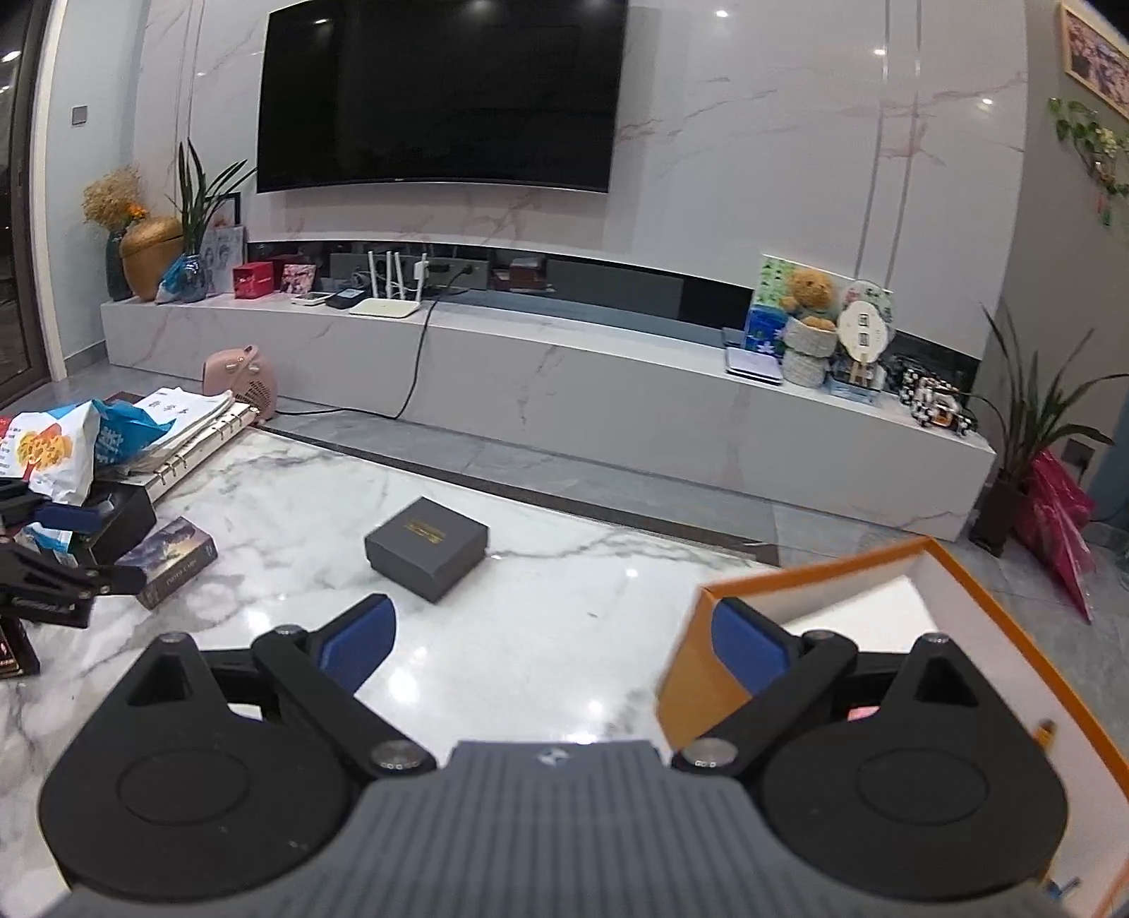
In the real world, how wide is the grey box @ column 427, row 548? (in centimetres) The grey box @ column 427, row 548: about 8.0 centimetres.
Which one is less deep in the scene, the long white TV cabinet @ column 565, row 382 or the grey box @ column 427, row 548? The grey box sits closer.
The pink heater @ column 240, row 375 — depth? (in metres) 1.306 metres from the camera.
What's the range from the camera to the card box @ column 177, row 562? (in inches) About 13.8 inches.
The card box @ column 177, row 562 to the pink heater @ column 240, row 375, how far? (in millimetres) About 1180 millimetres.
